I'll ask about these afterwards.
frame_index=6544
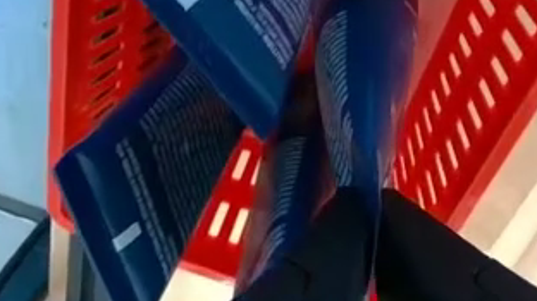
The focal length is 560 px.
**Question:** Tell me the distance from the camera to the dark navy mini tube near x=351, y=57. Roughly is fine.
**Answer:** Approximately 11 cm

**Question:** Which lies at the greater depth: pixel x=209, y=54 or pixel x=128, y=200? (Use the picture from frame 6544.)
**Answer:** Pixel x=128, y=200

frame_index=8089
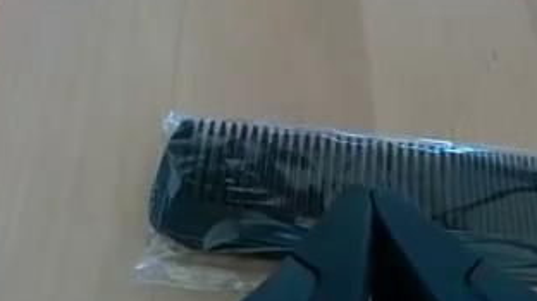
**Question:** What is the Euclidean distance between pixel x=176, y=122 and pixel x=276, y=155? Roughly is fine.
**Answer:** Approximately 2 cm

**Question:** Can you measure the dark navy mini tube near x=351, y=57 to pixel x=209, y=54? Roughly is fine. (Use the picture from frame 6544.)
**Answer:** Approximately 4 cm

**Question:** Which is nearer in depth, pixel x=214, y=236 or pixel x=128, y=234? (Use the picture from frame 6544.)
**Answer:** Pixel x=128, y=234

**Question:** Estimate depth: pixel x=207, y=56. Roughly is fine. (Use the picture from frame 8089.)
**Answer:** Approximately 11 cm

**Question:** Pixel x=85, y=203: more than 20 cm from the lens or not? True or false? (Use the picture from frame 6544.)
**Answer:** False

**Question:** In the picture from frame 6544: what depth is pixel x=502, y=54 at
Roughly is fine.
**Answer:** Approximately 14 cm

